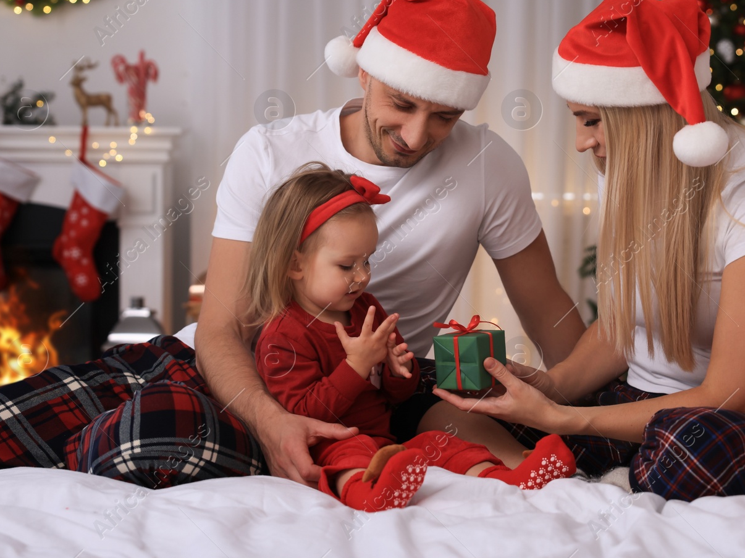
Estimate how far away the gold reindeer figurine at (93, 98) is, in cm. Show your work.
Endpoints: (87, 58), (106, 125)
Actual span ≈ 28.0 cm
Span in the image = sqrt((106 - 87)^2 + (125 - 58)^2) = 70 px
Focal length ≈ 790 px
Depth = focal length * actual span / span in the image = 790 * 28.0 / 70 = 316.0 cm
